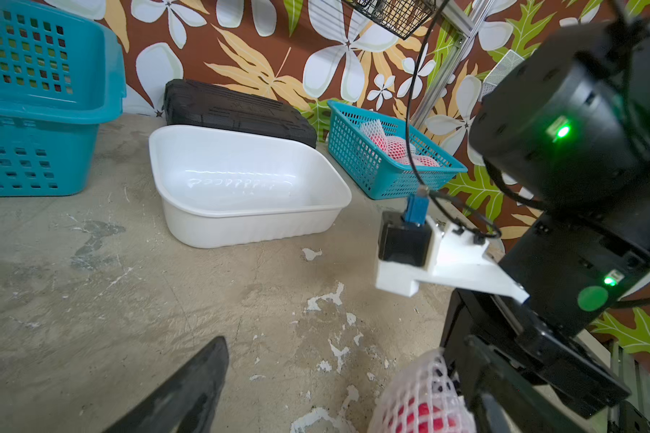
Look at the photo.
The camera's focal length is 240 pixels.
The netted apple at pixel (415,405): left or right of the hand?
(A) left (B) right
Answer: (B)
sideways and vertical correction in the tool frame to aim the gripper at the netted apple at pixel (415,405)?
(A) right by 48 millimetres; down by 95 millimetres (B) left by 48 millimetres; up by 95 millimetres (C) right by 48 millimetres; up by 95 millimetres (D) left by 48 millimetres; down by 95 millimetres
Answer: (A)
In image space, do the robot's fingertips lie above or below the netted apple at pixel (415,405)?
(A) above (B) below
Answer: (A)
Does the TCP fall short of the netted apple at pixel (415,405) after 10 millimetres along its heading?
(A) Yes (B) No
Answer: (A)
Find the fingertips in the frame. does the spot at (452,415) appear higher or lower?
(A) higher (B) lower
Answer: (B)
